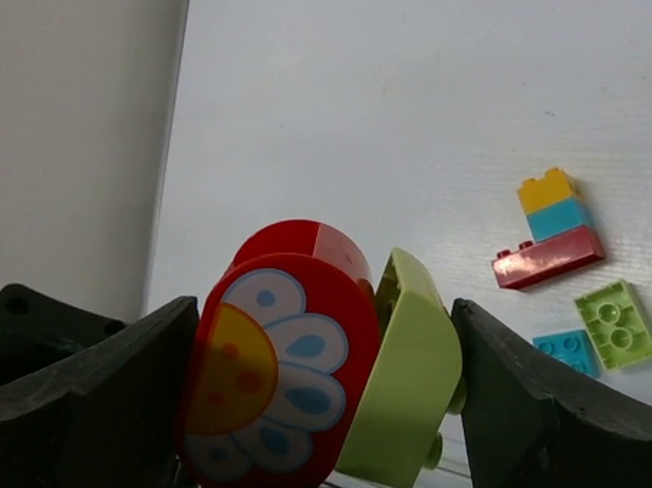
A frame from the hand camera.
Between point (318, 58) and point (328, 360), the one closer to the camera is point (328, 360).
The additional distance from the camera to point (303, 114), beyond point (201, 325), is 41.1 cm.
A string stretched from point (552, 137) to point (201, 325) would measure 33.4 cm.
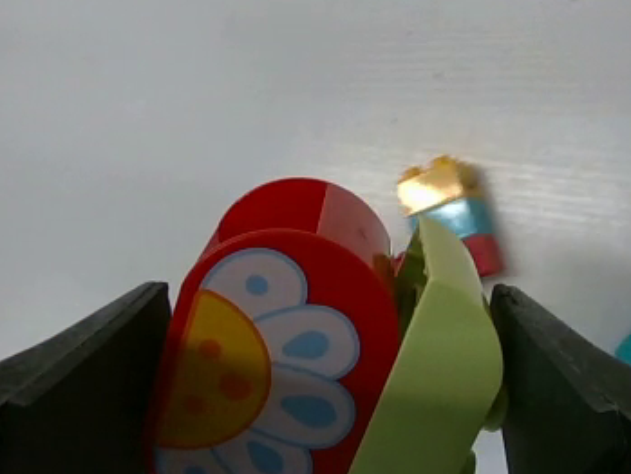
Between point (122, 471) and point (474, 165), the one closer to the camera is point (122, 471).
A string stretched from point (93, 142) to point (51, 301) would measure 11.6 cm.
